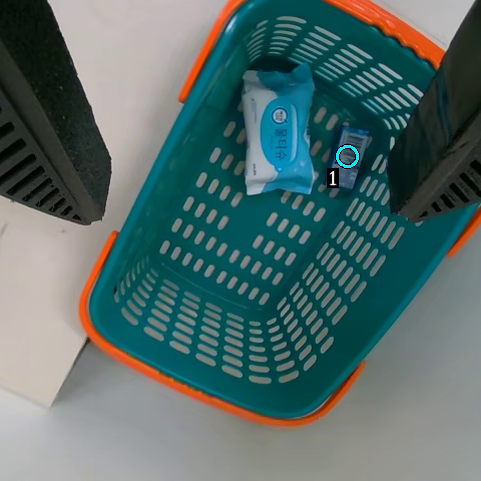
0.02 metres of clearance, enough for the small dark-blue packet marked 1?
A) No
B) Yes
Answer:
A
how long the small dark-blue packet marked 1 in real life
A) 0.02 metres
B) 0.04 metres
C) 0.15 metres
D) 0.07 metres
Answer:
D
